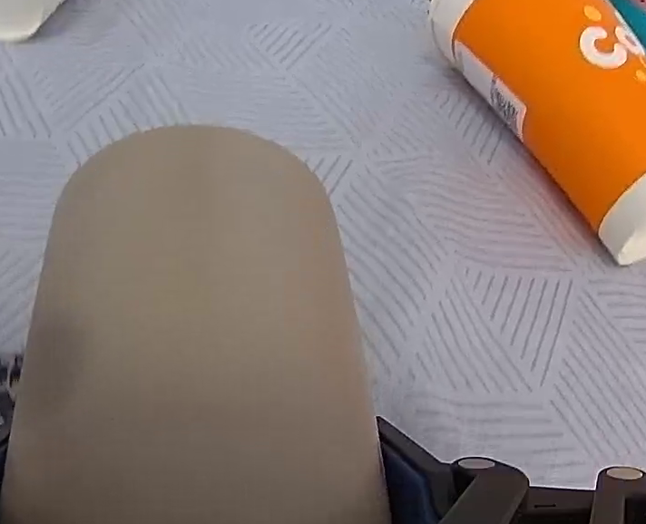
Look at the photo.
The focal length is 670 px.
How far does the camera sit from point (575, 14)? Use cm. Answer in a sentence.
I'd estimate 24.9 cm.
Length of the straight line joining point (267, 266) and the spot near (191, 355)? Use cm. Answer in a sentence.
I get 2.4 cm.
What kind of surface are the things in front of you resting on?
A pale grey patterned cloth
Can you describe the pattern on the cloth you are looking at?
It has patches of parallel lines running in different directions.
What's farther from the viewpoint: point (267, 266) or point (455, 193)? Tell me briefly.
Point (455, 193), by depth.
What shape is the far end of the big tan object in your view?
Rounded, like an arch
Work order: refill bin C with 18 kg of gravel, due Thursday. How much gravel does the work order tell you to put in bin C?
18 kg
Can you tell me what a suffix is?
A suffix is a group of letters added to the end of a word to change its meaning or function.
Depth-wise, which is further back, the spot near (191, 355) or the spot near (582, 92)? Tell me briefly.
The spot near (582, 92), by depth.
